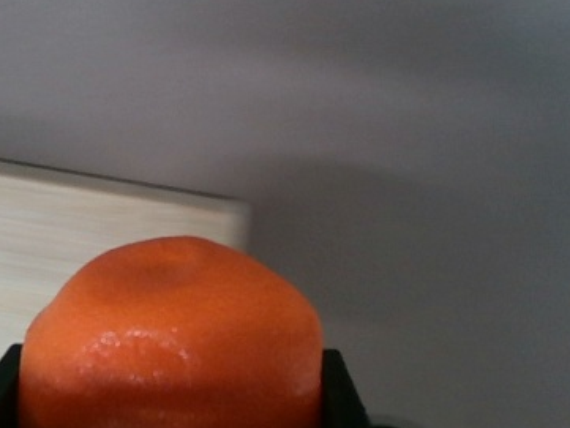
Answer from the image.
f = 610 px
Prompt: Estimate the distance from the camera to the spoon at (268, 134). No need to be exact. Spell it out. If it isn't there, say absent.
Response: absent

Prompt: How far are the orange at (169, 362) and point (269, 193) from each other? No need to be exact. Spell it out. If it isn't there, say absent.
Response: sixteen centimetres

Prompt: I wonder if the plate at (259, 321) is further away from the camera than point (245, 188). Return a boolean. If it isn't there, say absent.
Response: absent

